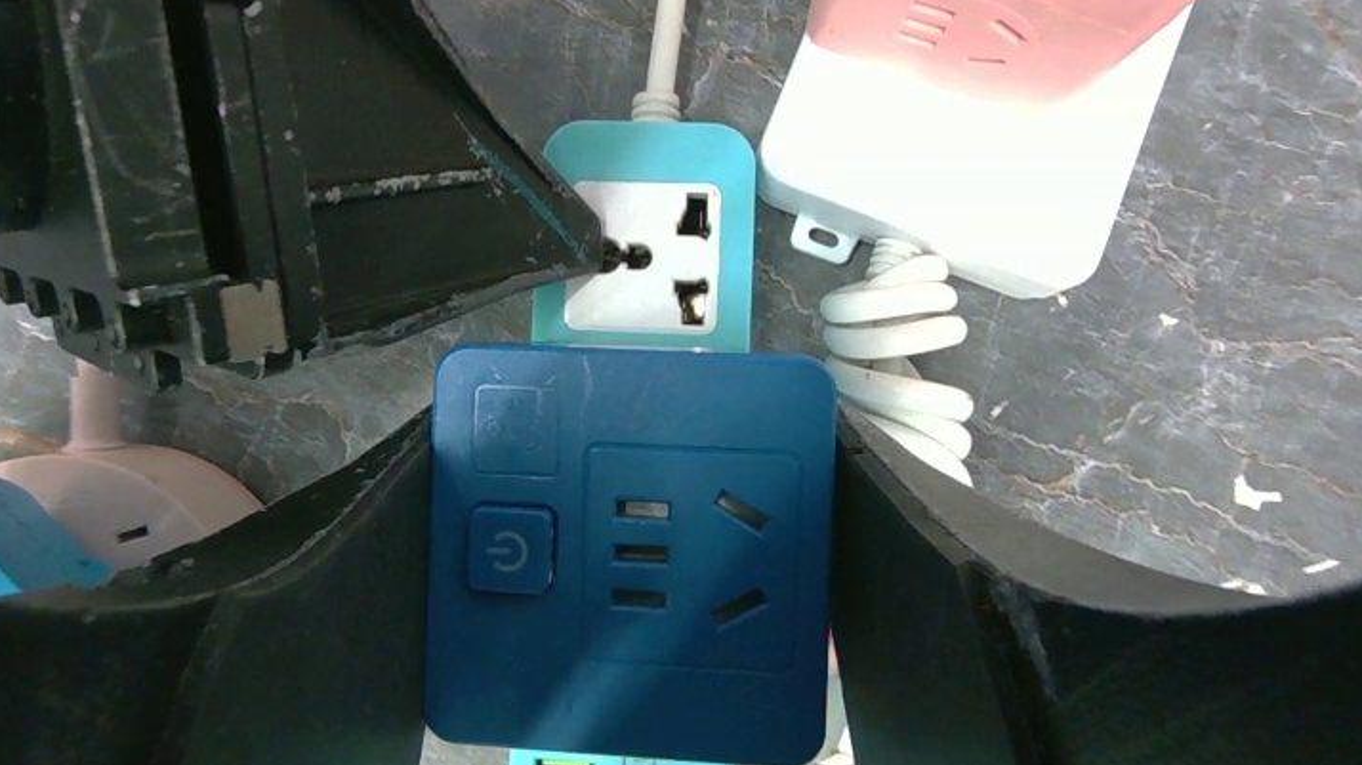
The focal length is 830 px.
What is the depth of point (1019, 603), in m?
0.065
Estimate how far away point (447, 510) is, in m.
0.118
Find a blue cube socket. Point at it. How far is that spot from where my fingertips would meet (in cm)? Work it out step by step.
Where the fingertips would meet: at (635, 416), depth ≈ 15.0 cm
Blue cube socket: at (634, 496), depth ≈ 11.6 cm
Forward = object depth − fingertip depth = 11.6 − 15.0 = -3.4 cm
Right of the fingertips ≈ 0.0 cm
Down from the fingertips ≈ 0.8 cm
Straight-line distance = √(forward² + right² + down²) = √((-3.4)² + 0.0² + 0.8²) = 3.5 cm
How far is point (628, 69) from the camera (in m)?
0.218
